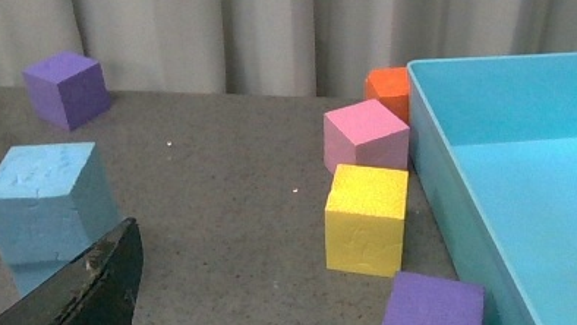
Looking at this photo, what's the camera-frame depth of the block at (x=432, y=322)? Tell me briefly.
About 0.346 metres from the camera.
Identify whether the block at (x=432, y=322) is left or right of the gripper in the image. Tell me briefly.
That's right.
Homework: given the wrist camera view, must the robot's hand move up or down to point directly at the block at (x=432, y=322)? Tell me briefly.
Go down.
